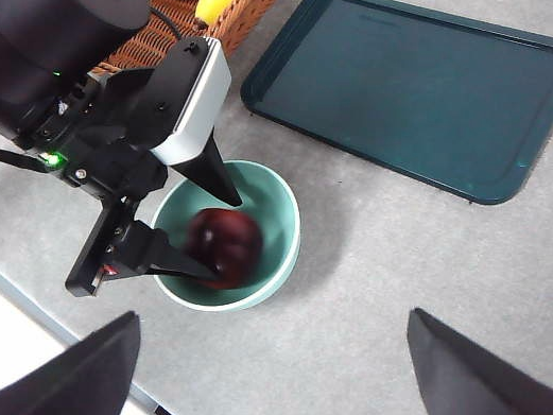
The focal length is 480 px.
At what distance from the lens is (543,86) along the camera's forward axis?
0.39 m

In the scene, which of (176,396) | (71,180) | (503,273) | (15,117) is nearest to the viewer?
(15,117)

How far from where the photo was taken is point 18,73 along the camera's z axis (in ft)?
0.70

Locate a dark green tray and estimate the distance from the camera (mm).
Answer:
[414,86], 422 mm

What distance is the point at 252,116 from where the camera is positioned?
46.1 centimetres

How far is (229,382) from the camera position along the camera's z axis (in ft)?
1.17

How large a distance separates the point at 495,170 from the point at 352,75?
6.10 inches

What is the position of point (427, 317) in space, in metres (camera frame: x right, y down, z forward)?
(0.036, 0.026, 0.114)

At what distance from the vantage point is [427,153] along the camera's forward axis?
1.281 feet

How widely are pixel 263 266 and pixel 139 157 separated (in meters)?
0.14

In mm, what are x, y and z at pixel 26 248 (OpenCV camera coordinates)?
(-243, 40, 465)

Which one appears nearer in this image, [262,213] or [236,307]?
[236,307]

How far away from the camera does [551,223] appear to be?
1.130 feet

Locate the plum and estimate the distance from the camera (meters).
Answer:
(226, 245), 0.343 meters

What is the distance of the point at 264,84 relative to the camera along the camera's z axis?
0.47 metres

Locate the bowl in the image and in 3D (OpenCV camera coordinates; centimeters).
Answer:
[282,213], at (0.5, 0.5, 36.7)

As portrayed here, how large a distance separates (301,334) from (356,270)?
0.211 ft

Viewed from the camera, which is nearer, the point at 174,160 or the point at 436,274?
the point at 174,160

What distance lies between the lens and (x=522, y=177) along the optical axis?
1.176 feet

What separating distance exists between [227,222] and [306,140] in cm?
12.5
